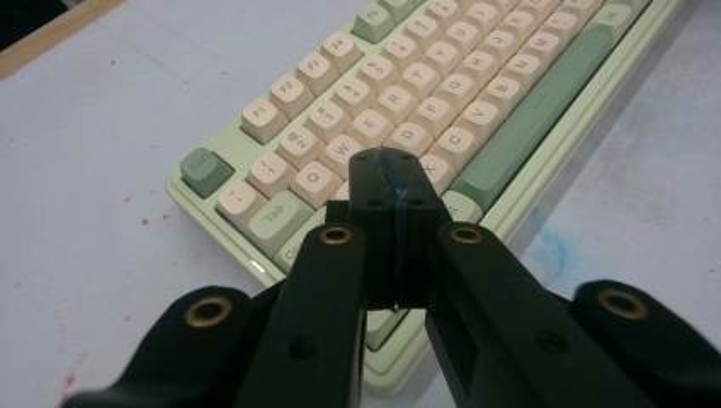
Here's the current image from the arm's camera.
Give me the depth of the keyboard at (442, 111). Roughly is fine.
7 inches.
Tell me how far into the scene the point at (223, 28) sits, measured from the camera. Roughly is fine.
11 inches.
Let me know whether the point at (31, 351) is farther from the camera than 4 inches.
Yes.
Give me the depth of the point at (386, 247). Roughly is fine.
3 inches.
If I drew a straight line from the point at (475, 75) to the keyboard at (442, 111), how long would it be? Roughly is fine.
1 inch.
